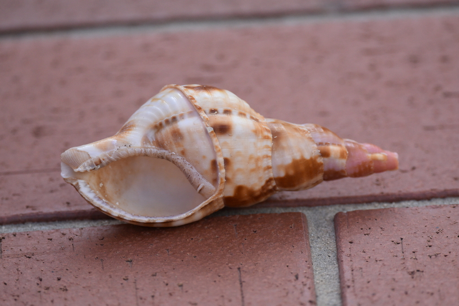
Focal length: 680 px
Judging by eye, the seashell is 23.4 centimeters from the camera.
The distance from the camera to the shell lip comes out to 23.7 centimeters.
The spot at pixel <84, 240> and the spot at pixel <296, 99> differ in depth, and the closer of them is the spot at pixel <84, 240>.
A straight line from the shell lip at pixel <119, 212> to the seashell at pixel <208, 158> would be 3.6 centimeters long.
